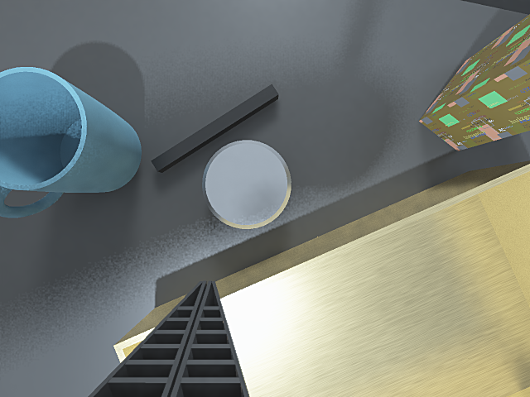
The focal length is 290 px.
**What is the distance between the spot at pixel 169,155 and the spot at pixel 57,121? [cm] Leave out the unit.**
11

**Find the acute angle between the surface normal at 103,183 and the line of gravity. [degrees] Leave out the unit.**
88

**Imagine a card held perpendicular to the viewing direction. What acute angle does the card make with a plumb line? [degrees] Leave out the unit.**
89

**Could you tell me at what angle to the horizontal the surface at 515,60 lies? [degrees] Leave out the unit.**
90

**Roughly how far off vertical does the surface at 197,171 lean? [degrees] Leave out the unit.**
90

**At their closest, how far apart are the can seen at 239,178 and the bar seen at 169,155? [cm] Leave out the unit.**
2

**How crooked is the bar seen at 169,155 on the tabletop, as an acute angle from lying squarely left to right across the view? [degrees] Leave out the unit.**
33

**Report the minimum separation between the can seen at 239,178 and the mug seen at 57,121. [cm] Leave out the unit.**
7

